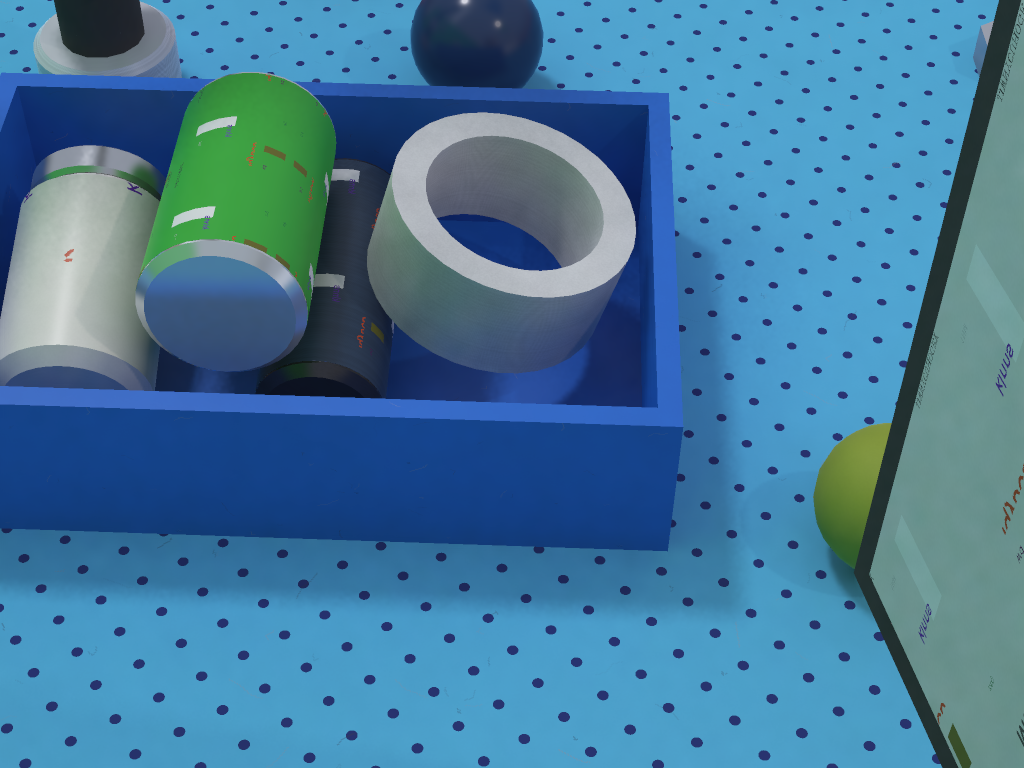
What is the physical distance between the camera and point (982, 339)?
15.90 inches

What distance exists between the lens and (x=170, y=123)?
80.1 centimetres

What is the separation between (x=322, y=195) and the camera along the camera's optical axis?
0.721 metres

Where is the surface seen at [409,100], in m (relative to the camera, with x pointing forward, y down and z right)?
(0.787, -0.126, -0.046)

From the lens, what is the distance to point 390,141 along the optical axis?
805 mm

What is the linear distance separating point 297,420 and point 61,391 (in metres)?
0.090

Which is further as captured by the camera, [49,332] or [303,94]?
[303,94]

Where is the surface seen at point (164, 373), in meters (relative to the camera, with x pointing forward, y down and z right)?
(0.769, -0.005, -0.151)

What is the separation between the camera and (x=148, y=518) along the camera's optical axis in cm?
70.5

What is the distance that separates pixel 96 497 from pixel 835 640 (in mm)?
294

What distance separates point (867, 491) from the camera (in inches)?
26.23

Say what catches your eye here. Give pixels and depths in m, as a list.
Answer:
- ball (477, 42): 0.854 m
- jar (81, 274): 0.710 m

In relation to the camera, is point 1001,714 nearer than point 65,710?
Yes

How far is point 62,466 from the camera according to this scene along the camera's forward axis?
0.683 metres

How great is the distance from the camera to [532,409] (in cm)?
66.0

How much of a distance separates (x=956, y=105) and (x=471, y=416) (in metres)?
0.383

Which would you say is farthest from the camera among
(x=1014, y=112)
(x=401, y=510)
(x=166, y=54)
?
(x=166, y=54)

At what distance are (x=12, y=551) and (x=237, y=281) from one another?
14.9 centimetres
